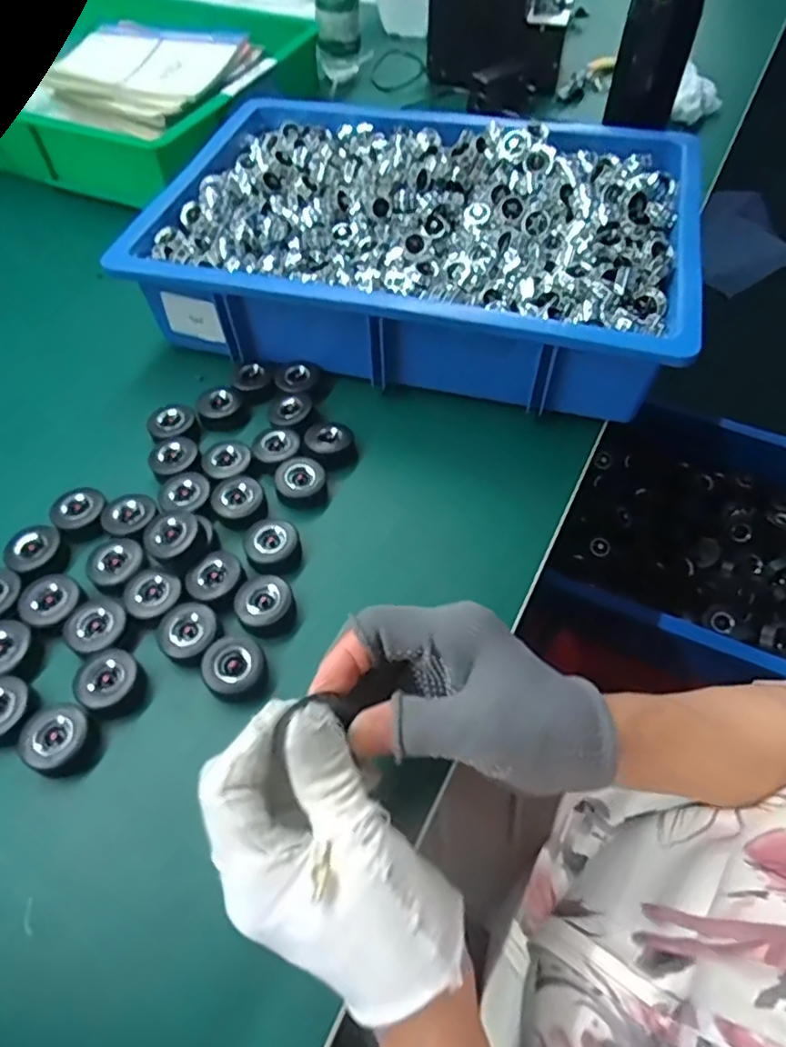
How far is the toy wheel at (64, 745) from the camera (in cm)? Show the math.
Endpoints: (17, 742), (100, 741)
True size ≈ 4.8 cm
Size in pixels = √((100 − 17)² + (742 − 741)²) = 83 px
Focal length ≈ 630 px
Distance from the camera = focal length × true size / size in pixels = 630 × 4.8 / 83 = 36.4 cm
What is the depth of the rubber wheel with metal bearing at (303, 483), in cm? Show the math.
Endpoints: (300, 456), (300, 509)
True size ≈ 4.0 cm
Size in pixels = 509 − 456 = 53 px
Distance from the camera = focal length × true size / size in pixels = 630 × 4.0 / 53 = 47.5 cm
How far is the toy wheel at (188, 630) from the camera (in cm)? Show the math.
Endpoints: (208, 606), (169, 658)
True size ≈ 4.1 cm
Size in pixels = √((208 − 169)² + (658 − 606)²) = 65 px
Distance from the camera = focal length × true size / size in pixels = 630 × 4.1 / 65 = 39.7 cm
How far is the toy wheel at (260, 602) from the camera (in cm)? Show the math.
Endpoints: (233, 606), (296, 606)
True size ≈ 4.1 cm
Size in pixels = 296 − 233 = 63 px
Distance from the camera = focal length × true size / size in pixels = 630 × 4.1 / 63 = 41.0 cm
